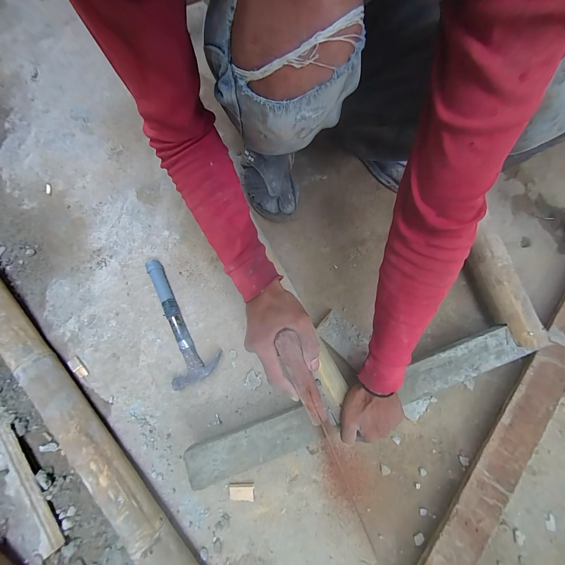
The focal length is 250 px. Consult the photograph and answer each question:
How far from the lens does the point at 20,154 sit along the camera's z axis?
632 mm

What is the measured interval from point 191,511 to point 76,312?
1.534 ft

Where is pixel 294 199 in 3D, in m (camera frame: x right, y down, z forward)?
(0.026, -0.187, 0.556)

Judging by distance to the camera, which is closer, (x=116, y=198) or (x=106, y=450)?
(x=106, y=450)

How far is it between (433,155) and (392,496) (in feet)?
1.896

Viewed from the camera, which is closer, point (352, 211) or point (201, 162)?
point (201, 162)

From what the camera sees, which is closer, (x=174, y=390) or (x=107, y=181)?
(x=174, y=390)

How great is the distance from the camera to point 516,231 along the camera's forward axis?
56.7cm

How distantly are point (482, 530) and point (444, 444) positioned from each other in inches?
4.69

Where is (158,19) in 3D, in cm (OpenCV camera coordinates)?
(-10.2, -21.6, 20.3)

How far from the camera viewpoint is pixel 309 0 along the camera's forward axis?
166 millimetres

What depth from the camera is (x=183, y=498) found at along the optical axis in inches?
18.51

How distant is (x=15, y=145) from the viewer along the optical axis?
63.7 centimetres

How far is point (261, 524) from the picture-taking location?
457mm

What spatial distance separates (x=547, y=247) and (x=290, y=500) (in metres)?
0.766

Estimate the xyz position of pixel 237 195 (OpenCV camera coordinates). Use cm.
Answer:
(-5.9, -11.5, 32.4)

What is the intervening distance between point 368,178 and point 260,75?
47.0 centimetres

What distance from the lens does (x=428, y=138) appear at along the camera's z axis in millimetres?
230

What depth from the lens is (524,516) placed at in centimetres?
45.1

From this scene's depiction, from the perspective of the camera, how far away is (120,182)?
0.614 m

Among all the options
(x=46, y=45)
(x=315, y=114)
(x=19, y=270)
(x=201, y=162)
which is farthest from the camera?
(x=46, y=45)

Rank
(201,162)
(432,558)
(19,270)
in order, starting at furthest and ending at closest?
1. (19,270)
2. (432,558)
3. (201,162)

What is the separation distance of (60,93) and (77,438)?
0.848 meters
